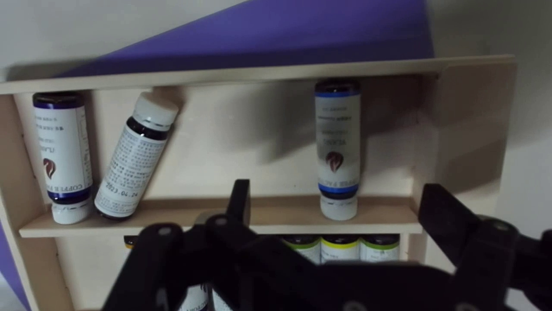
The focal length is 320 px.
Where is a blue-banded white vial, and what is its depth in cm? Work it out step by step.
Location: (60, 115)
Edges: (57, 92), (70, 203)
Size in pixels = sqrt((70 - 57)^2 + (203 - 92)^2) = 112 px
True size: about 6.5 cm
Distance from the camera = focal length * true size / size in pixels = 320 * 6.5 / 112 = 18.6 cm
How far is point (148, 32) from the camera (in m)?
0.18
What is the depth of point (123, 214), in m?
0.19
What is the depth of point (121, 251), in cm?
22.2
